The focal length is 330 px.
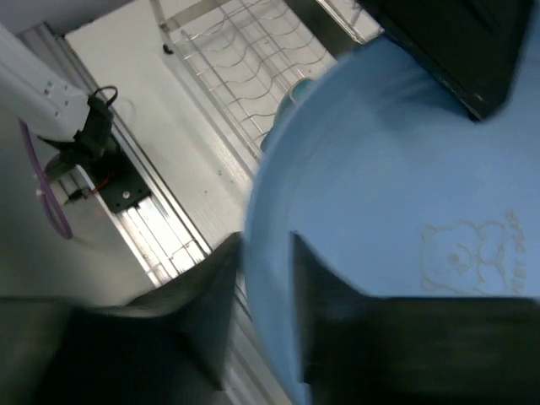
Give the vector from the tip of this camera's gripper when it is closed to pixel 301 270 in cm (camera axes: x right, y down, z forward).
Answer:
(1.3, 0.3, -4.8)

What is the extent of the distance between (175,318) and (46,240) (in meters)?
0.576

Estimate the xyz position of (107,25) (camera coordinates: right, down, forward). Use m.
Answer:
(-0.327, -0.338, 0.632)

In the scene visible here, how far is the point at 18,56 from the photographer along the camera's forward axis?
12.65 inches

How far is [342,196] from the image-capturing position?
163mm

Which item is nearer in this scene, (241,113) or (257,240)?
(257,240)

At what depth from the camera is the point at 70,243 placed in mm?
522

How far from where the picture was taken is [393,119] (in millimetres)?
153

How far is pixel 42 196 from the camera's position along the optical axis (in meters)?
0.532

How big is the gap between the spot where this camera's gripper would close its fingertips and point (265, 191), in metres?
0.023

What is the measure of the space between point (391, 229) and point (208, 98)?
1.719 feet

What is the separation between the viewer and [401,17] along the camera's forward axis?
0.119 metres

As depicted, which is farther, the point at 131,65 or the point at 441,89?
the point at 131,65

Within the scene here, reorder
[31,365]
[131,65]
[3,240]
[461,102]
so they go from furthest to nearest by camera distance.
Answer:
[131,65], [3,240], [461,102], [31,365]

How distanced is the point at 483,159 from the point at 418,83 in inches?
1.84

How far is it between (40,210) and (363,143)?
56.5 cm

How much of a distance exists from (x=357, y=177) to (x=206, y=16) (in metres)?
0.611

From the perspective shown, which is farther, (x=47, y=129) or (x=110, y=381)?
(x=47, y=129)

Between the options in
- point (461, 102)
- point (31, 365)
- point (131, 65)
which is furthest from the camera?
point (131, 65)

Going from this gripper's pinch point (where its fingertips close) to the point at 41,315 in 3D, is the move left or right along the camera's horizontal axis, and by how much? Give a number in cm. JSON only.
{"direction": "left", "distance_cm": 1.8}

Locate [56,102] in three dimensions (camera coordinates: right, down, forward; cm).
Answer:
(-25.2, -11.3, 37.5)

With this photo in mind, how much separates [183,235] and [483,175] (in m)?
0.464

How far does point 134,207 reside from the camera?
0.545 meters

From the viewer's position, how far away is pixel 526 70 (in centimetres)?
13.9

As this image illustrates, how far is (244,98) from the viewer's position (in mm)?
613

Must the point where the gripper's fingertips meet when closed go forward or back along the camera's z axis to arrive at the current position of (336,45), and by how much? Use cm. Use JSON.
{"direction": "forward", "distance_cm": 8.6}

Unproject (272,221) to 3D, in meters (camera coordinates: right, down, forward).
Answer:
(-0.002, 0.010, 0.156)
